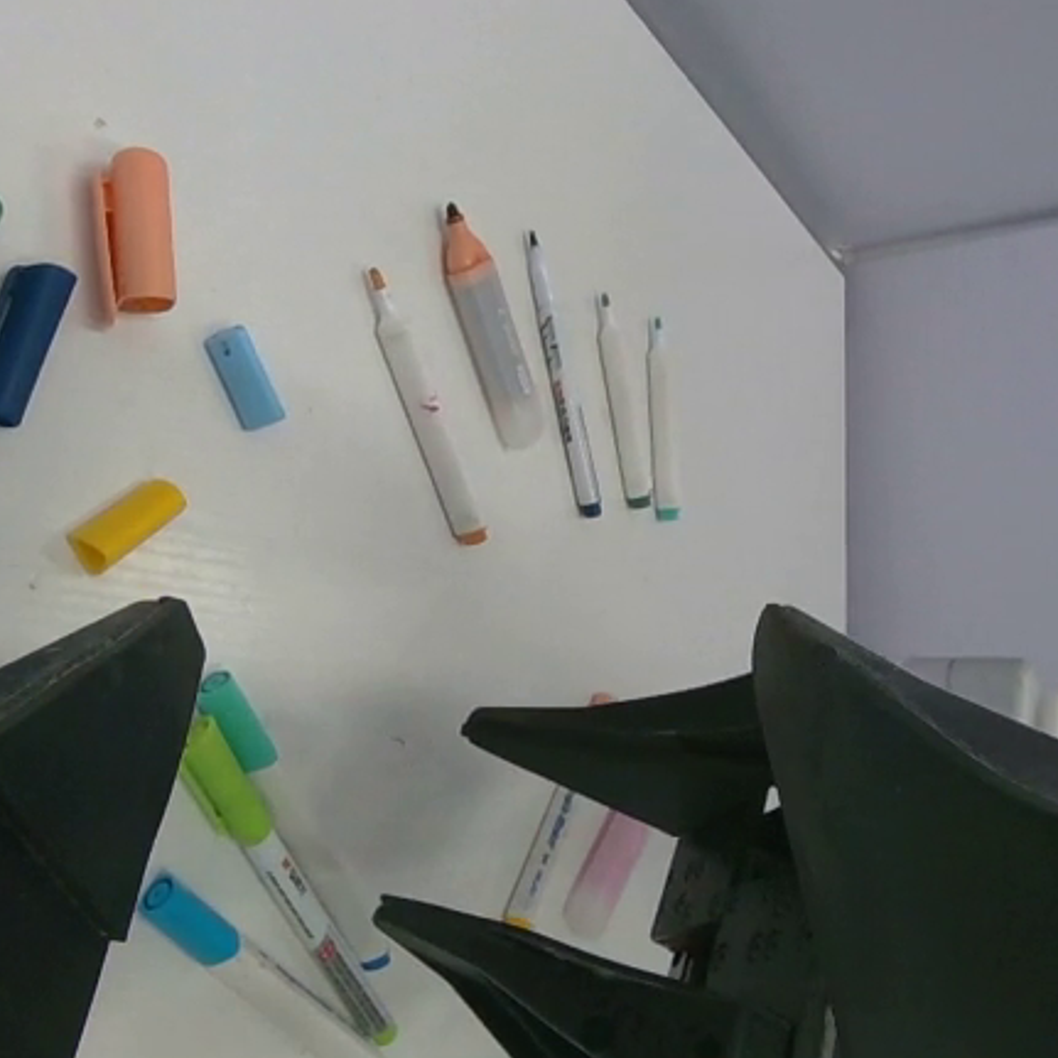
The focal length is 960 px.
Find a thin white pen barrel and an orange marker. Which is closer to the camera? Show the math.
Thin white pen barrel: at (352, 904), depth ≈ 32.4 cm
Orange marker: at (477, 290), depth ≈ 38.0 cm
Depths: 32.4 < 38.0
Answer: thin white pen barrel
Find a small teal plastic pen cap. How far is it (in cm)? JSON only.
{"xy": [173, 904], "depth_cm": 25.7}
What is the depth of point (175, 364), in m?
0.275
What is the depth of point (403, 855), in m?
0.347
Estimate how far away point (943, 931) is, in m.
0.085
